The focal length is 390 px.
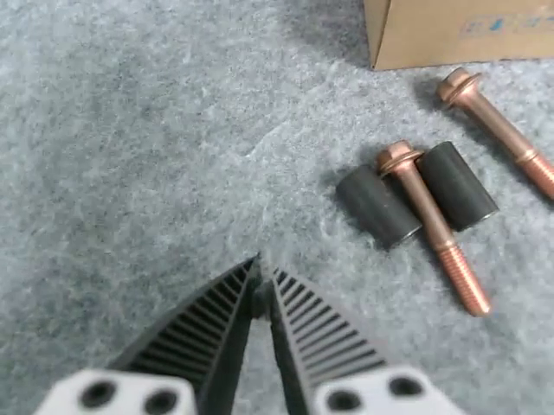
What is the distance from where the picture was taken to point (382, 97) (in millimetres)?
177

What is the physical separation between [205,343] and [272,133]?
4.29 inches

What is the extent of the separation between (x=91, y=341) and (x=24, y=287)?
4.0 centimetres

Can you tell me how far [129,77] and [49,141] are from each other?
0.049 meters

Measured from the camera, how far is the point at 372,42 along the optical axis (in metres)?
0.173

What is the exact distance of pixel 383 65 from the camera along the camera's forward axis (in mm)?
176

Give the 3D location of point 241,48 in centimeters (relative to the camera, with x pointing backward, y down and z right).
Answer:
(-19.1, -7.8, -1.8)

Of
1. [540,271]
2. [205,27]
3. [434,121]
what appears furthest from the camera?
[205,27]

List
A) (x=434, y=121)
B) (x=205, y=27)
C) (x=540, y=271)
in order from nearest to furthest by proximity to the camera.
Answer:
(x=540, y=271), (x=434, y=121), (x=205, y=27)

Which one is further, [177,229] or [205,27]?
[205,27]

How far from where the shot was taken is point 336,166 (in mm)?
170

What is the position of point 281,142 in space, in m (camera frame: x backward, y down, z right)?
(-0.176, -0.029, 0.002)

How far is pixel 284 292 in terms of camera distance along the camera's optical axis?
0.110 meters

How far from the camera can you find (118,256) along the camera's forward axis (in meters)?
0.168

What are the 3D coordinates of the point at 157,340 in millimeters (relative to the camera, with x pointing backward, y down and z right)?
(-89, 30, -27)

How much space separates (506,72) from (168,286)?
175mm

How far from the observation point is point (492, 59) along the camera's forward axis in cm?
17.4

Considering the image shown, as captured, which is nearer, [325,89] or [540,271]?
[540,271]

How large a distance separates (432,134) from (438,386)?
0.101 metres

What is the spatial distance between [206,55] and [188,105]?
0.028 metres

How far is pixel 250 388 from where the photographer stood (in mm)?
149

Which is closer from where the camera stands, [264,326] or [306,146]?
[264,326]

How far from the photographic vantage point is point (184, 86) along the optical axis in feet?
0.619
